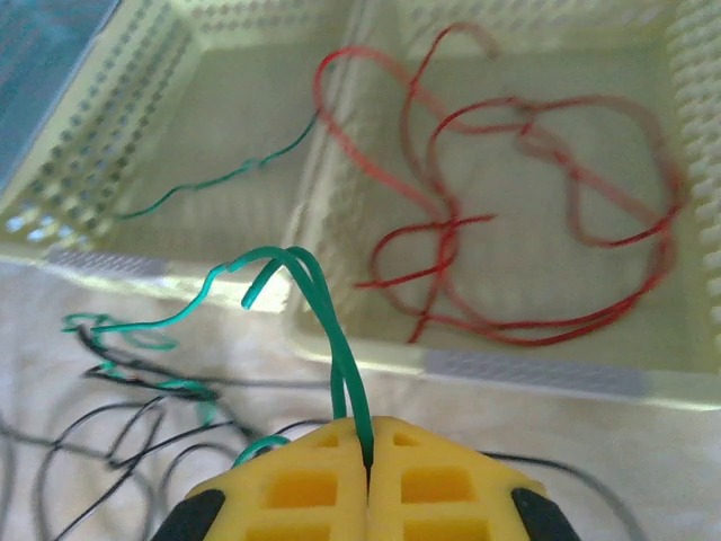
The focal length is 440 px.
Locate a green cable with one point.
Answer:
(326, 304)

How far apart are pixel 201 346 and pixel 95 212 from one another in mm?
145

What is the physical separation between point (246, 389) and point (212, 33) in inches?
13.63

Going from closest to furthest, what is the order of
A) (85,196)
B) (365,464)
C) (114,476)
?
(365,464)
(114,476)
(85,196)

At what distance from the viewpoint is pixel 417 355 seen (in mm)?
178

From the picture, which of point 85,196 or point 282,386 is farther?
point 85,196

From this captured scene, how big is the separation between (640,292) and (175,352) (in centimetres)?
28.7

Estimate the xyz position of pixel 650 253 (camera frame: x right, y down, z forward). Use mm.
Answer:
(168, -13, 254)

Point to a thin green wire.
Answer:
(214,183)

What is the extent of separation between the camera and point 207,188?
0.354 metres

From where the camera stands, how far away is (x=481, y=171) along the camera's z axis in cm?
30.5

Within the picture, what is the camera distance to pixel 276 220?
32.5 cm

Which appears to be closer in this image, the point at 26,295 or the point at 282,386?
the point at 282,386

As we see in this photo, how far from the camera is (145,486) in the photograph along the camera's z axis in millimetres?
263

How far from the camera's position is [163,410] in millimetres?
282

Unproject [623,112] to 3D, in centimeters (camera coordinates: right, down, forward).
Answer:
(18.0, -11.1, 30.0)

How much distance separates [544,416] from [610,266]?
96mm

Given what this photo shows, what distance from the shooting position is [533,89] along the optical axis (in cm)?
32.6

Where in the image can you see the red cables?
(447,224)

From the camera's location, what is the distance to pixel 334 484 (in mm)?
68
